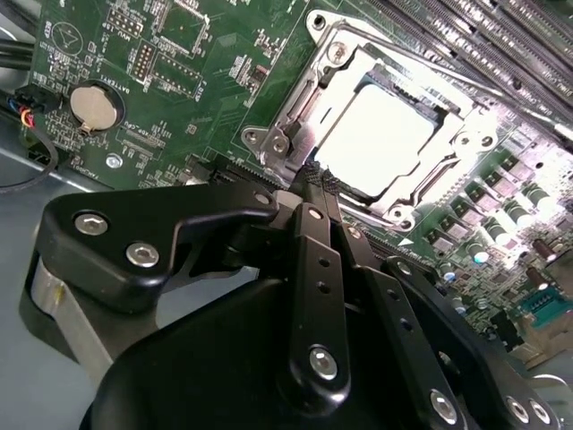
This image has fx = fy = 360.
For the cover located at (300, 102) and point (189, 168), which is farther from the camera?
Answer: Point (189, 168), by depth.
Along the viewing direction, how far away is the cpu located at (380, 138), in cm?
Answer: 15.6 centimeters, roughly.
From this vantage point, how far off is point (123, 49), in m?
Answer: Roughly 0.146 meters from the viewpoint.
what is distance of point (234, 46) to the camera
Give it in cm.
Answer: The camera is 14.4 centimeters from point (234, 46).
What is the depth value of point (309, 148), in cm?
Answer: The camera is 16.0 centimeters from point (309, 148).
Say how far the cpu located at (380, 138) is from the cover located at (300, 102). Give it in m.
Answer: About 0.039 meters apart.
